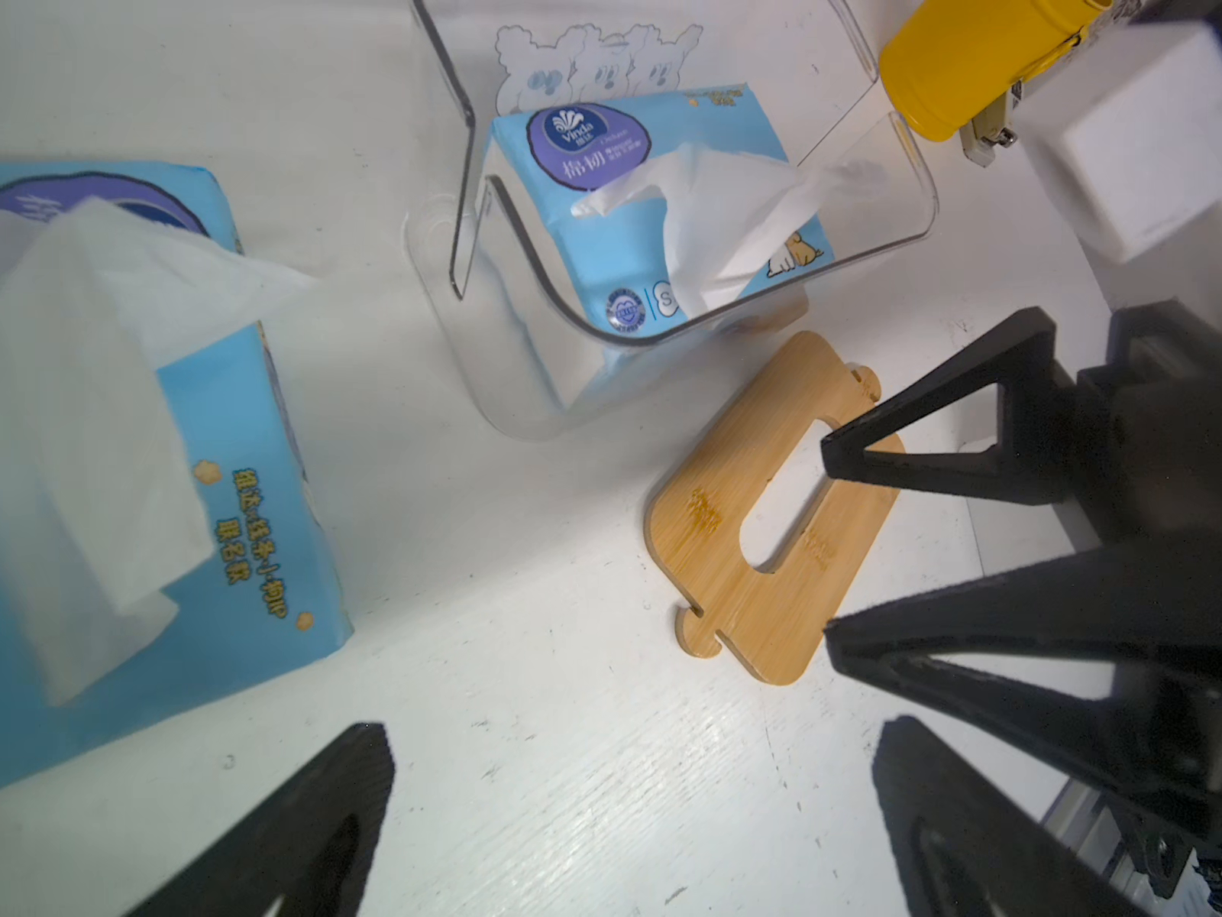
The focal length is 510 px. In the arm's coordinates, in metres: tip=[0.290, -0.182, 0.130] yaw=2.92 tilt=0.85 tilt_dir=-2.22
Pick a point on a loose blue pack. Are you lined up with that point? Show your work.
Loose blue pack: pixel (112, 476)
Going straight down, the gripper lands at: (503, 674)
Offset right in the image ~ -0.085 m
Offset up in the image ~ 0.040 m
Image right, in the arm's axes = (cos(yaw), sin(yaw)) = (cos(2.92), sin(2.92)) = (-0.976, 0.220)
Image up, in the arm's axes = (-sin(yaw), cos(yaw)) = (-0.220, -0.976)
Move = offset right * image right + offset up * image up = -0.085 * (-0.976, 0.220) + 0.040 * (-0.220, -0.976) = (0.074, -0.058) m
New position = tip + move = (0.290, -0.182) + (0.074, -0.058) = (0.364, -0.240) m
Distance to move = sqrt(0.074**2 + (-0.058)**2) = 0.094 m
Lined up (within 0.02 m)? 0.094 >= 0.02, so no
